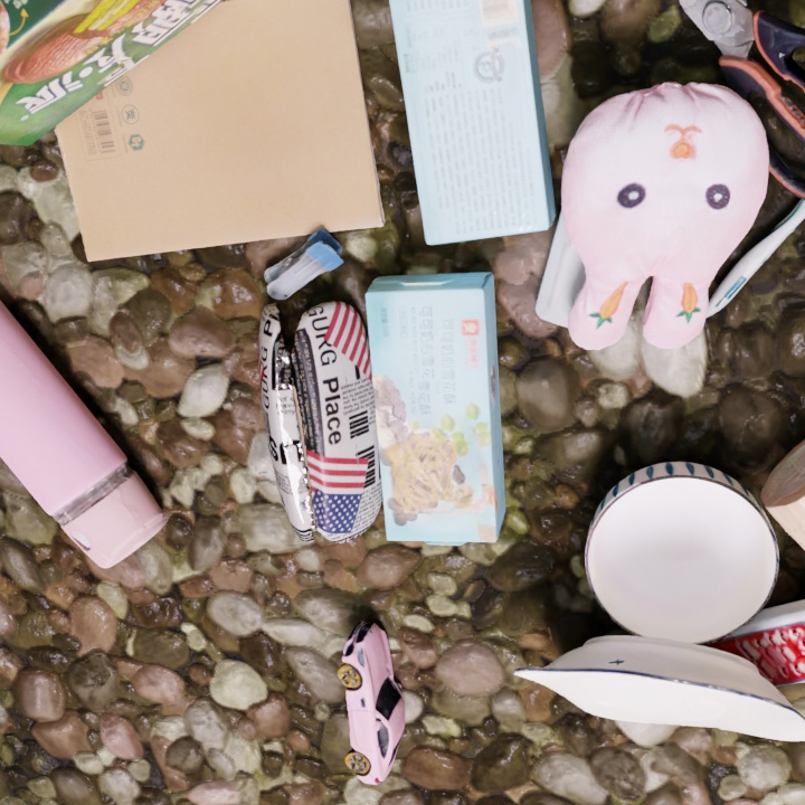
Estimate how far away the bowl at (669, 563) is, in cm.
65.5
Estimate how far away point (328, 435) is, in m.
0.64
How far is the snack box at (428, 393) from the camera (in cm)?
66.1
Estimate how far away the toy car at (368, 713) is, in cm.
74.1
